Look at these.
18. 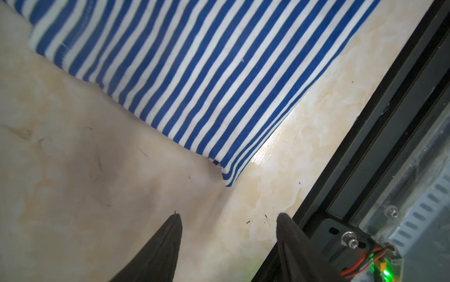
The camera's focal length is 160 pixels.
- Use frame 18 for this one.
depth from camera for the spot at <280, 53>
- ~12.3 centimeters
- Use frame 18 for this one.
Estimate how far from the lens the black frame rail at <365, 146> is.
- ~14.5 centimeters
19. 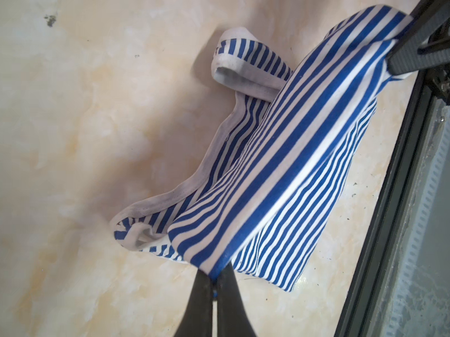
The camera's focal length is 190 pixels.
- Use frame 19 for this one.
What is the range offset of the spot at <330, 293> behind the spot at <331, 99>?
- ~15.6 centimeters
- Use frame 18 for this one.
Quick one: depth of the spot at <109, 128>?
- ~13.2 centimeters
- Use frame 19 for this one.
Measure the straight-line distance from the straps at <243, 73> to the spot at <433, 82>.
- ~34.5 centimeters
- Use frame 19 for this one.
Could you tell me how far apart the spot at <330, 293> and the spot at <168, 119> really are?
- ~28.7 centimeters
